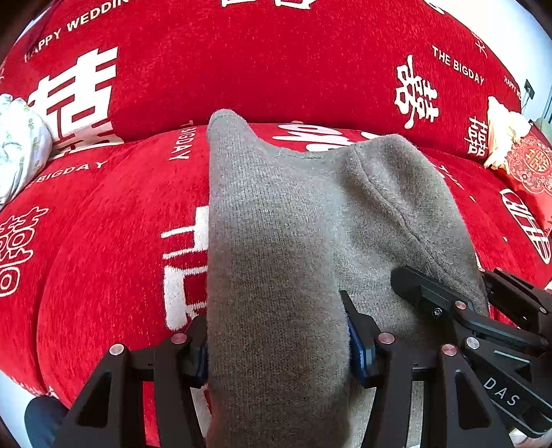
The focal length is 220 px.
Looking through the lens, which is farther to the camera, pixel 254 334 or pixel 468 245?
pixel 468 245

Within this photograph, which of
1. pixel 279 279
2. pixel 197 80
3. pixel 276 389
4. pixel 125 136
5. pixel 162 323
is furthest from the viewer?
pixel 125 136

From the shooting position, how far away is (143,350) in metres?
0.068

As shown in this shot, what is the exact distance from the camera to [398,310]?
4.20 inches

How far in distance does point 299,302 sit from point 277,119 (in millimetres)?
469

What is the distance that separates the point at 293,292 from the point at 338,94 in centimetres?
47.7

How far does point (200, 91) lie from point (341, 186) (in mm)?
384

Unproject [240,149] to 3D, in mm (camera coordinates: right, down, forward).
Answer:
(-24, -51, 143)

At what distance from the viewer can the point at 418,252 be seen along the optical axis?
112 mm

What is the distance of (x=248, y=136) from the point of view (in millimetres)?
166

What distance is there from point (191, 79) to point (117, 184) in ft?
0.858

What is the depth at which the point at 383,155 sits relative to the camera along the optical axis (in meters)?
0.165

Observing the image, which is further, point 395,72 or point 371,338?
point 395,72

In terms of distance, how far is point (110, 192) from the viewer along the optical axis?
25.3 cm

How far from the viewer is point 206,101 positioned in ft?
1.316

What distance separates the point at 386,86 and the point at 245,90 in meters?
0.328

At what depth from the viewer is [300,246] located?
103mm

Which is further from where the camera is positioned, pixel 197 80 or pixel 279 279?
pixel 197 80

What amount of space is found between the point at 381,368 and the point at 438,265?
7.3 centimetres

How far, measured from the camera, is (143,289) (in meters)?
0.155

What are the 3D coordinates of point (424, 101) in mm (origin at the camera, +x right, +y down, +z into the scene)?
(403, -346, 443)

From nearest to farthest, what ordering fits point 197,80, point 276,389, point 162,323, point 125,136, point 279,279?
1. point 276,389
2. point 279,279
3. point 162,323
4. point 197,80
5. point 125,136

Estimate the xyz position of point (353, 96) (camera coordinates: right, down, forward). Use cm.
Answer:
(17.3, -29.3, 42.3)
